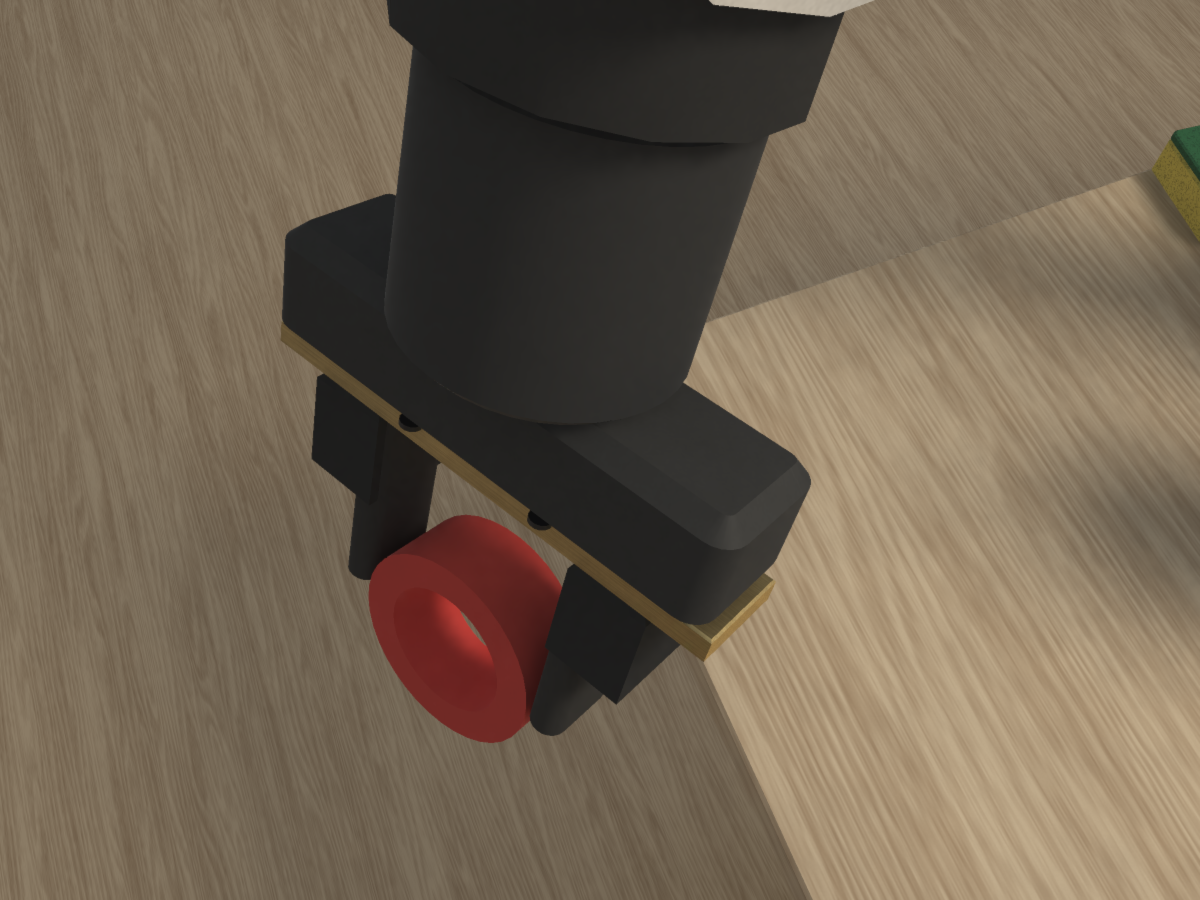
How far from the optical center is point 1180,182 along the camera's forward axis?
0.66 metres

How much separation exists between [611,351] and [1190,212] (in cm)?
60.4

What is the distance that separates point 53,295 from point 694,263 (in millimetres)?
1689

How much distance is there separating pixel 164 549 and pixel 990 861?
47.23 inches

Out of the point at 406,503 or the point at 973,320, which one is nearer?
the point at 406,503

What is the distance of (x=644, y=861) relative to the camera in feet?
4.11

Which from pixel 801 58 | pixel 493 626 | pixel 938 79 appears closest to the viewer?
pixel 801 58

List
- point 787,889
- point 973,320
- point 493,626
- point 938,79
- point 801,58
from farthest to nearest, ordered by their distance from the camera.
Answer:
point 938,79
point 787,889
point 973,320
point 493,626
point 801,58

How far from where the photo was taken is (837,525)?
22.53 inches

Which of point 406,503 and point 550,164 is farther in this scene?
point 406,503

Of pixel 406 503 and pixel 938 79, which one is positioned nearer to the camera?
pixel 406 503

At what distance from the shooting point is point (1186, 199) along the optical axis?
655mm

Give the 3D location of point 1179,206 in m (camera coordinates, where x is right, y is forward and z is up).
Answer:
(0.343, 0.662, 0.144)

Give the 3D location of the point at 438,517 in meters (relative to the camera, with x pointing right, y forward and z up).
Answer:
(-0.211, 1.459, -0.088)

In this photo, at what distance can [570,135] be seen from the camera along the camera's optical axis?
0.15 metres

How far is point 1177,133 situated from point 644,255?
61.0 centimetres

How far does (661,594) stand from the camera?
0.19 meters

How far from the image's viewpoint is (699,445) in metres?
0.19

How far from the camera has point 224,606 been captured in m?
1.40

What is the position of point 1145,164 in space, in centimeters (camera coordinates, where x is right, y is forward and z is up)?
(84.3, 172.9, 44.1)

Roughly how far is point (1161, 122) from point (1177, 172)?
1.29 m

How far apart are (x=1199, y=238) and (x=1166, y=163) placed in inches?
1.98

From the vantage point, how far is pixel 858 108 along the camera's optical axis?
1.79 m
